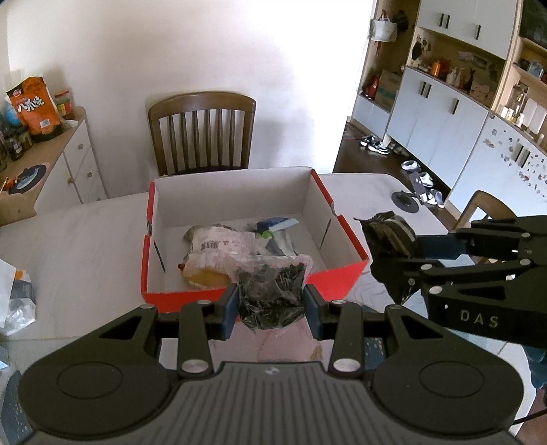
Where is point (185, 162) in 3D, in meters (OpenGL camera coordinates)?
(-0.401, 0.274, -1.119)

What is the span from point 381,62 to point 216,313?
317.3cm

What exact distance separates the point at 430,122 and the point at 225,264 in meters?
2.380

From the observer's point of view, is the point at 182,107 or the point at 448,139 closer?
the point at 182,107

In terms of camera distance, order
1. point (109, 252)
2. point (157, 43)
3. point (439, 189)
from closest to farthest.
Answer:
point (109, 252) < point (157, 43) < point (439, 189)

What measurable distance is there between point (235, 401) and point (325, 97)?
1.343 m

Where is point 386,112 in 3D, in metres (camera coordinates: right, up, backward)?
(1.200, 1.173, -2.394)

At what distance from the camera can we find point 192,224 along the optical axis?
0.460 meters

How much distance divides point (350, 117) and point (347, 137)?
0.490 meters

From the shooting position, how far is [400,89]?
83.21 inches

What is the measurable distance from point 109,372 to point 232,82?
3.737 feet

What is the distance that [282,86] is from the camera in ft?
3.512

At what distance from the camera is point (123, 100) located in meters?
0.849

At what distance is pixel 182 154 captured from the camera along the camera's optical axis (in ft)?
3.601

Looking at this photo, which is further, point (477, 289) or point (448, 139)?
point (448, 139)

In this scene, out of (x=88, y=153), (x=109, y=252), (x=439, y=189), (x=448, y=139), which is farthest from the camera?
(x=439, y=189)

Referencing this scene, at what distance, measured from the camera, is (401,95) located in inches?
84.05

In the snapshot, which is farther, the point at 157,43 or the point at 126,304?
the point at 157,43

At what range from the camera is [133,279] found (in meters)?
0.366

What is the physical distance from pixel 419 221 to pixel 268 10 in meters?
0.957

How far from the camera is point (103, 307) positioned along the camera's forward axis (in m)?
0.321

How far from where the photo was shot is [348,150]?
247.3 cm

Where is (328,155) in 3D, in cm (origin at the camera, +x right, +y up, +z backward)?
(32.4, 39.1, -146.6)
